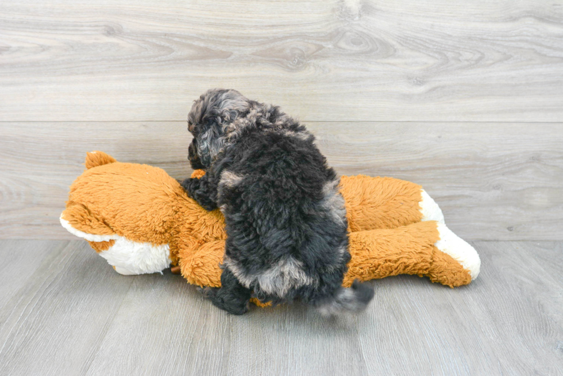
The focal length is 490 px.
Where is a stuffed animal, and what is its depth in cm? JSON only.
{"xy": [198, 235], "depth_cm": 71.5}
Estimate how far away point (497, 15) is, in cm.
76.7
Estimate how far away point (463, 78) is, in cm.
79.3
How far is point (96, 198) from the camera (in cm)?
69.5
